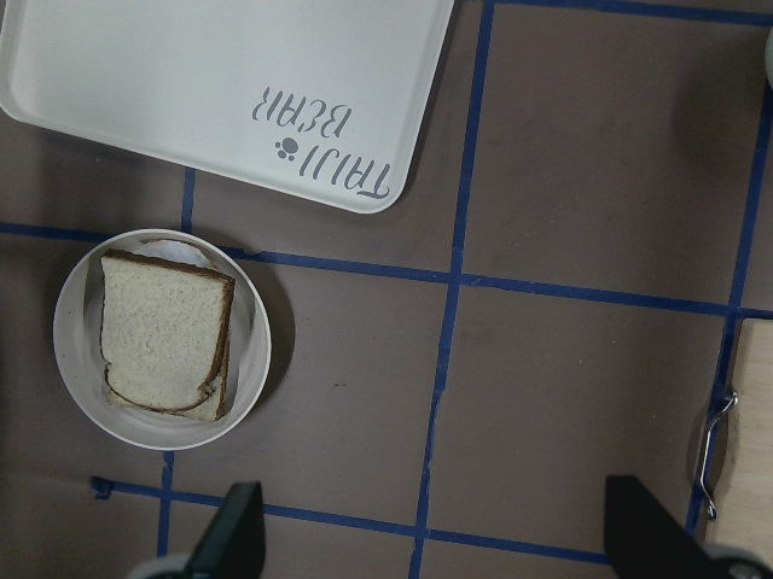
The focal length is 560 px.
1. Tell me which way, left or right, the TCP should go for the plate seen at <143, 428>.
left
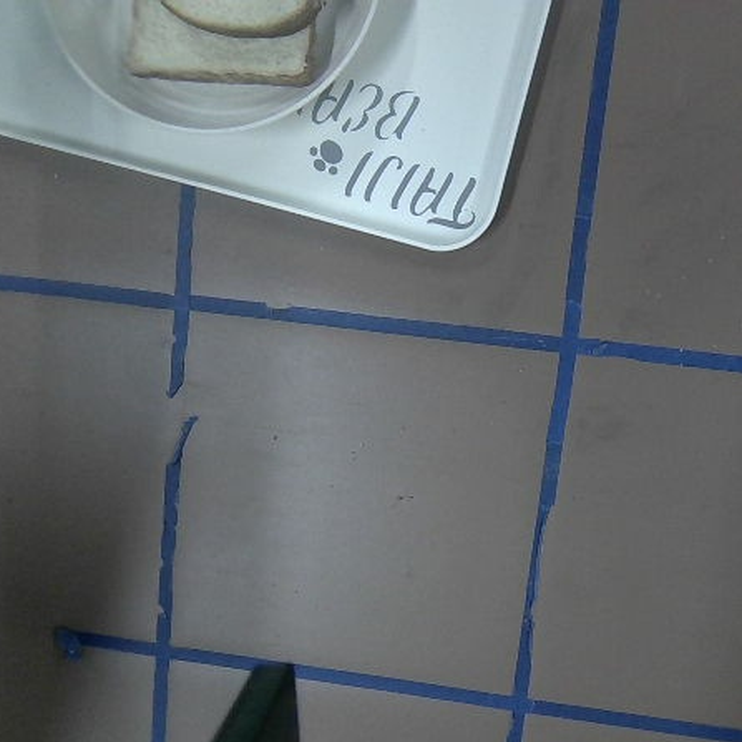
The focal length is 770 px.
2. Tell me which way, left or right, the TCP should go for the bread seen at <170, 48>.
left
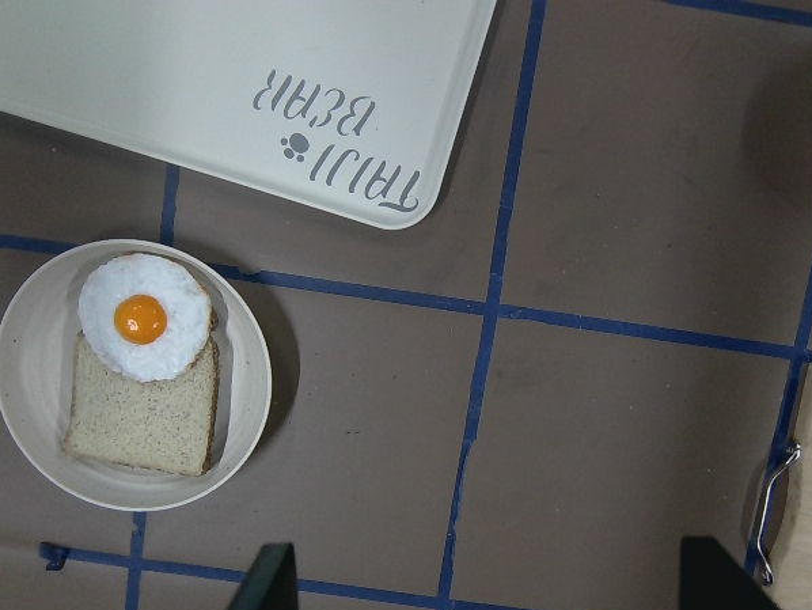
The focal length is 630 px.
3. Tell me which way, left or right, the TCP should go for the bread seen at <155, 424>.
left
